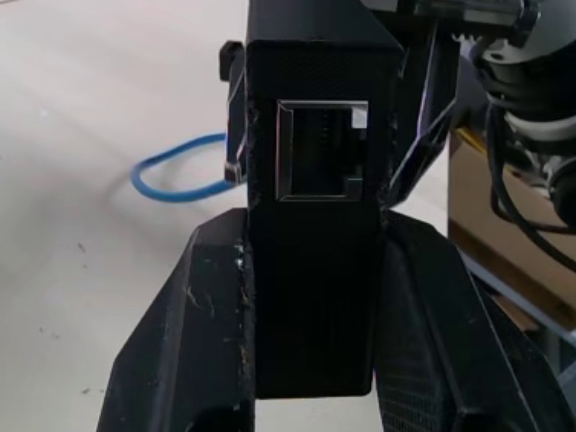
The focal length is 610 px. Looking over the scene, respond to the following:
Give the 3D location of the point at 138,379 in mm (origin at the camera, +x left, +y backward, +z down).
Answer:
(16, -64, 17)

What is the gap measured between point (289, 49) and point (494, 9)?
129mm

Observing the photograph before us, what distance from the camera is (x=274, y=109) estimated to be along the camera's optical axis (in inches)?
3.32

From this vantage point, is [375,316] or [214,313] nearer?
[214,313]

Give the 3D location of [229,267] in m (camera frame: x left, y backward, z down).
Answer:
(0.008, -0.080, 0.007)

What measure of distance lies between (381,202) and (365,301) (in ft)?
0.05

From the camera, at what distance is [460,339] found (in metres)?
0.07

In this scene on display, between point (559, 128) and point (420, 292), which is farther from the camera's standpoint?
point (559, 128)

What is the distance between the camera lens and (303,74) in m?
0.08

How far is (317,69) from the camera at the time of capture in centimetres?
8.4

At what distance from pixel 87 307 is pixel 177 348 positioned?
205 mm

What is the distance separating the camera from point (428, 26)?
193 millimetres

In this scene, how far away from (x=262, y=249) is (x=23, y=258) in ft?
0.66

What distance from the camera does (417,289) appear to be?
7.6cm

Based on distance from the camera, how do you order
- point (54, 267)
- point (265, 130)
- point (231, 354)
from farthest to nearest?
point (54, 267), point (265, 130), point (231, 354)

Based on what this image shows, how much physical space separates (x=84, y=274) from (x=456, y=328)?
0.744 feet

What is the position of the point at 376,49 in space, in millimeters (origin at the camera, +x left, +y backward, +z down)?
(-12, -85, -23)

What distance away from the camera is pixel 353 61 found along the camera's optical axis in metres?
0.08

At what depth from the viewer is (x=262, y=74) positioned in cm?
8.4

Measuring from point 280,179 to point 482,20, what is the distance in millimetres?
132

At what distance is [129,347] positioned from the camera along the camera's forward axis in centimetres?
6.9

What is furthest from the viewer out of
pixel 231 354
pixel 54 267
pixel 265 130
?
pixel 54 267

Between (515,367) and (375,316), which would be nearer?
(515,367)
